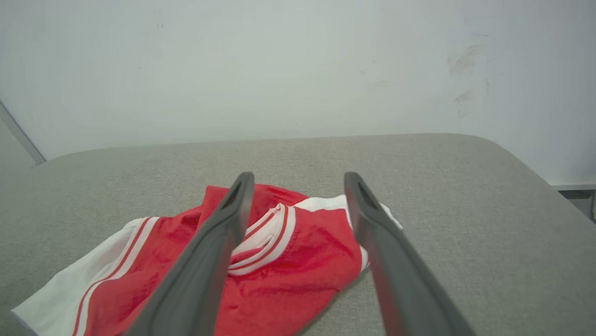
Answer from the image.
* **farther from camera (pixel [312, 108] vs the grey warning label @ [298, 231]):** No grey warning label visible.
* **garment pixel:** [260, 266]
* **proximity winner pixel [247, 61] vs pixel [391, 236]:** Pixel [391, 236].
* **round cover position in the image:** Can't see any round cover.
